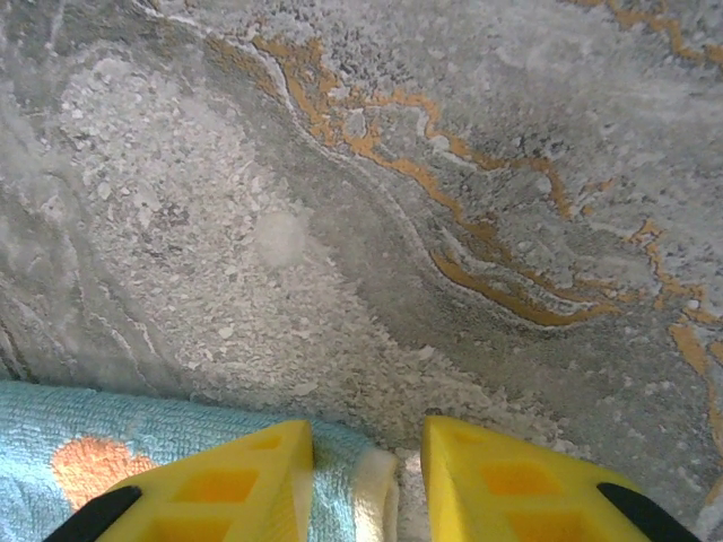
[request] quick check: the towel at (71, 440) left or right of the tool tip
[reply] Left.
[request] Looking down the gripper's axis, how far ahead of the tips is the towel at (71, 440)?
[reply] About 1.1 centimeters.
